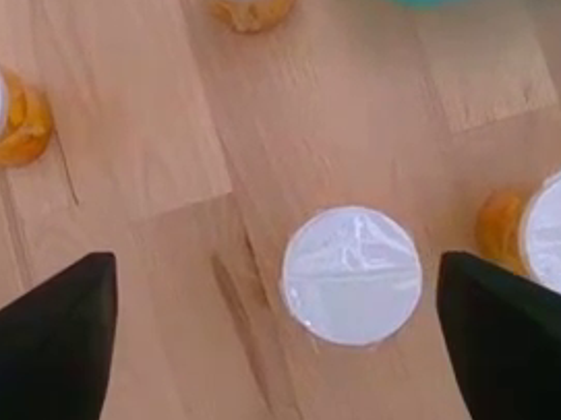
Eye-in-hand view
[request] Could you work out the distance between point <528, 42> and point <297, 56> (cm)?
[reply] 9.7 cm
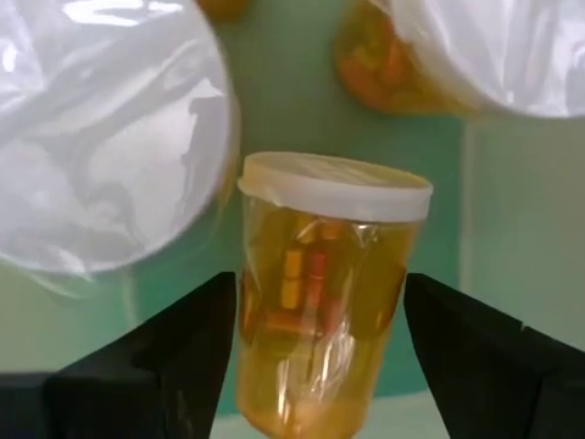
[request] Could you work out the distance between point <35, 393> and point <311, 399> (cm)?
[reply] 6.7 cm
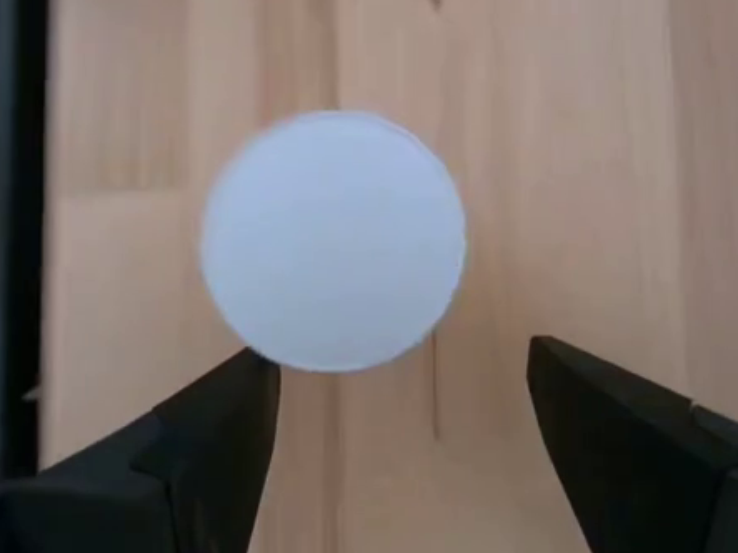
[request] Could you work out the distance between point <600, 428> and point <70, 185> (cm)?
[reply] 16.2 cm
